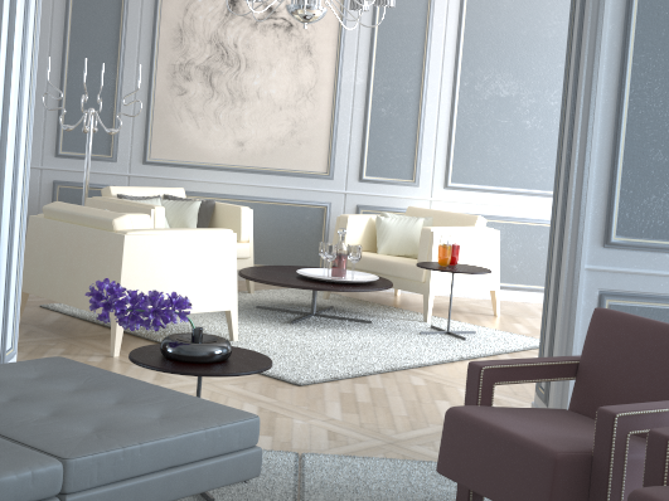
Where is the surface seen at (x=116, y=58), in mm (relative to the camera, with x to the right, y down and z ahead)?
(-1467, -1294, 7495)

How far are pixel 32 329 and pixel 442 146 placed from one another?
3.25 metres

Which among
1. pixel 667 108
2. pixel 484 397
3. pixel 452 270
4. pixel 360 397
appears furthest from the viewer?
pixel 452 270

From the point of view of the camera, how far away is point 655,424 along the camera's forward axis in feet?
9.05

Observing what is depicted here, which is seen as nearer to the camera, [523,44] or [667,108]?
[667,108]

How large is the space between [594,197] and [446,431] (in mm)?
1339

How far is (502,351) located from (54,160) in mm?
3463

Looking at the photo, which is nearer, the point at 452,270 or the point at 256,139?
the point at 452,270

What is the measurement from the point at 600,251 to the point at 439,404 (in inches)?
39.4

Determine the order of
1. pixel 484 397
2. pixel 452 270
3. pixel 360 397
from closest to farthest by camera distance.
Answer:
pixel 484 397 < pixel 360 397 < pixel 452 270

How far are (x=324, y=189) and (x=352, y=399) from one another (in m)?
3.23

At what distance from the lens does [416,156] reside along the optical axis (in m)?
7.60

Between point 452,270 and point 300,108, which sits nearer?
point 452,270

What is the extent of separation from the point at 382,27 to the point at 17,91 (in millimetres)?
3940

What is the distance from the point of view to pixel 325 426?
4135 millimetres

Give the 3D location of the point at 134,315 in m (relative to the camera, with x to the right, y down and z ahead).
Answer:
(-0.56, 0.18, 3.16)

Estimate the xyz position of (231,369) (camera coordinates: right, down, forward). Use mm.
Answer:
(-287, 329, 3142)

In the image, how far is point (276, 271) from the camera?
6.48m

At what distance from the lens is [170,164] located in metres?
7.57

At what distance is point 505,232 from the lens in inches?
302

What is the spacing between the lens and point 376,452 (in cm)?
385

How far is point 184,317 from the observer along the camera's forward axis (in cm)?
321

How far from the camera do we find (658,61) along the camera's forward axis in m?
3.95
